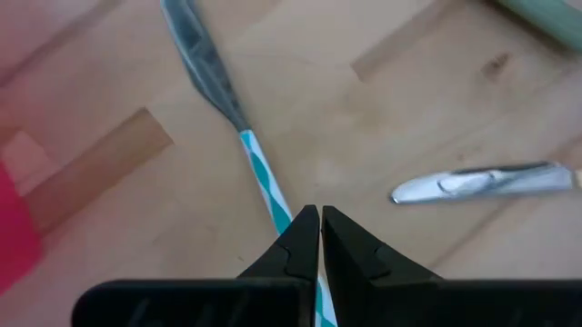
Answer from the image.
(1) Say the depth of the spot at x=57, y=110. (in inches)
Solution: 5.6 inches
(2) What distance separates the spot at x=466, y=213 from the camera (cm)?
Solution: 16.7 centimeters
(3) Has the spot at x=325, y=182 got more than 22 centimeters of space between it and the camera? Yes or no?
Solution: no
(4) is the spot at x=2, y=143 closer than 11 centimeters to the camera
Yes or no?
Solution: no
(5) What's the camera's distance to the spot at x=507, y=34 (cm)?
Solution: 15.8 centimeters
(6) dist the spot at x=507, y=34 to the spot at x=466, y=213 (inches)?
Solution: 3.9 inches
